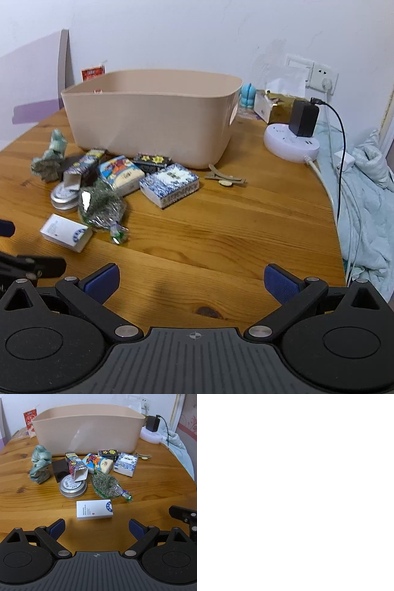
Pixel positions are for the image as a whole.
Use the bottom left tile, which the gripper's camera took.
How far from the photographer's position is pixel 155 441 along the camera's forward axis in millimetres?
366

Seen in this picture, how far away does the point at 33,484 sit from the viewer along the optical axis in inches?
8.97

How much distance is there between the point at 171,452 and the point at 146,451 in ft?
0.408

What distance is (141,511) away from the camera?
0.197 metres

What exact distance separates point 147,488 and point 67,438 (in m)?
0.215

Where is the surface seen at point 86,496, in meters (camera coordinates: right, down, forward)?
(-0.023, 0.008, 0.213)

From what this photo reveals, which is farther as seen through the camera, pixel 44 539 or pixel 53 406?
pixel 53 406

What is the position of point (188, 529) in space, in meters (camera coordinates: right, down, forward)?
(0.186, 0.075, 0.169)

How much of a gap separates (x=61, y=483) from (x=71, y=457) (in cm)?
6.5

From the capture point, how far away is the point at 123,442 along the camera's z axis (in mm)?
265

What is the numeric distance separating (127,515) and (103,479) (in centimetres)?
7.7

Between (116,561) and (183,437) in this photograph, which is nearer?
(116,561)

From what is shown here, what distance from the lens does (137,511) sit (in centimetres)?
19.7

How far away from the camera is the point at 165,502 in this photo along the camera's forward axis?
210 millimetres

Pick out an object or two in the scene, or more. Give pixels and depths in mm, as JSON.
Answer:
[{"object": "round tin", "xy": [73, 488], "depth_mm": 198}, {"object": "round wooden table", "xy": [14, 500], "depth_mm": 200}, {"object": "white box", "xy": [94, 509], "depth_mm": 179}, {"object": "green crumpled cloth", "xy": [41, 464], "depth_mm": 194}, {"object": "beige plastic bin", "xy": [88, 428], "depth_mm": 223}, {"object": "colourful pack", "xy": [99, 463], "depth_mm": 241}]

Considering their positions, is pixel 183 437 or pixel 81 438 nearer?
pixel 81 438

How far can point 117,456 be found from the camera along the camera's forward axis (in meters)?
0.267

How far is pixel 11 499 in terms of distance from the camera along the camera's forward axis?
0.656 feet
